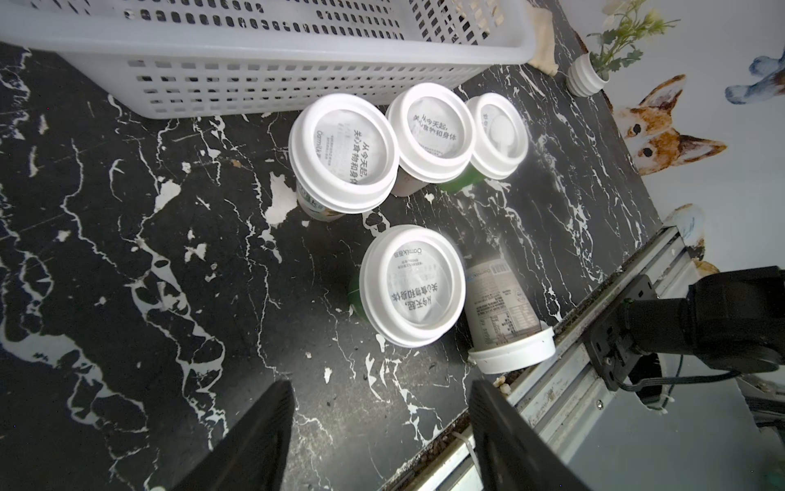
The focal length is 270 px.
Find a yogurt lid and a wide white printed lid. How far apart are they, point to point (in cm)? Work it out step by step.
Yogurt lid: pixel (503, 138), depth ≈ 24.7 cm
Wide white printed lid: pixel (344, 156), depth ≈ 17.5 cm
Gap across the image ≈ 13.7 cm
Depth gap = 24.7 − 17.5 = 7.2 cm
Distance = √(gap across the image² + depth gap²) = √(13.7² + 7.2²) = 15.5 cm
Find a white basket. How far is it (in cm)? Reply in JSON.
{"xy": [186, 58], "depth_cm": 11.7}
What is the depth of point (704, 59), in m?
0.454
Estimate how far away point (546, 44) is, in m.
0.454
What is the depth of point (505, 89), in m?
0.390
